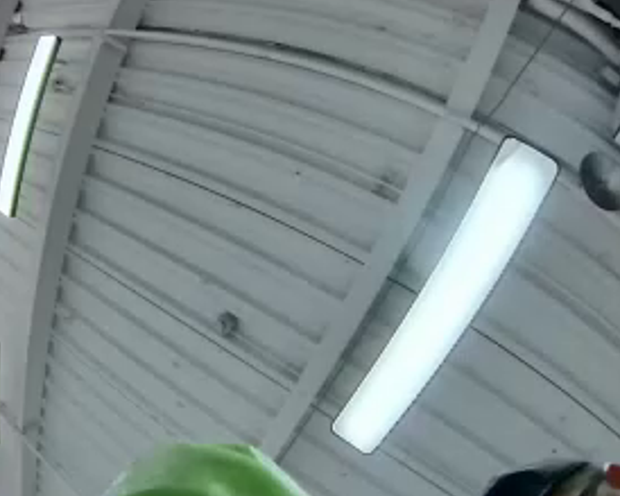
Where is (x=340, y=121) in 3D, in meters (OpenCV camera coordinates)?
(0.146, -0.576, 1.629)

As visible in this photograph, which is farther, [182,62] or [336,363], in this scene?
[182,62]

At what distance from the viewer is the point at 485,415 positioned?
140.5cm

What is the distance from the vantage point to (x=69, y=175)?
1877mm

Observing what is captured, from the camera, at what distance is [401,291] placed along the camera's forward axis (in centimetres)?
153.1

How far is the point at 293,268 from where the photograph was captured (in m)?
1.652

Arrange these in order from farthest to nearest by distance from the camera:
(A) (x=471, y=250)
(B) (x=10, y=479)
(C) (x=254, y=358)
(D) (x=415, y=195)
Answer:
(B) (x=10, y=479) > (C) (x=254, y=358) > (D) (x=415, y=195) > (A) (x=471, y=250)

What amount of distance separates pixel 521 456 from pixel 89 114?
117.28 inches

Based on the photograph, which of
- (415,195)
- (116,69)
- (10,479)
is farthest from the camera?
(10,479)

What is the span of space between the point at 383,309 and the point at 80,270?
192.8cm

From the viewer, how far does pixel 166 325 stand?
1.815 meters

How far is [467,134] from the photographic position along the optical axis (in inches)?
54.13

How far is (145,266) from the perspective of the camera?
6.125 ft

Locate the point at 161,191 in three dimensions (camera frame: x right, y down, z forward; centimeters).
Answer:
(-80.3, -34.9, 184.8)

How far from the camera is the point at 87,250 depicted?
199.4 cm

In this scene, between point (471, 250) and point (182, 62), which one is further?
point (182, 62)

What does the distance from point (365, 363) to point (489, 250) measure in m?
0.764

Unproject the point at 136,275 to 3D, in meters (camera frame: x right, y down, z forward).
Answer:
(-1.018, 0.120, 1.880)

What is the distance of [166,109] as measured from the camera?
6.105 ft

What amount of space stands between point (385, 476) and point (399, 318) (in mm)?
815

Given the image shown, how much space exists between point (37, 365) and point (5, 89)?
2.501m

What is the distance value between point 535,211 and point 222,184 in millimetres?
1340

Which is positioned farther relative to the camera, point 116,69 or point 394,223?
point 116,69
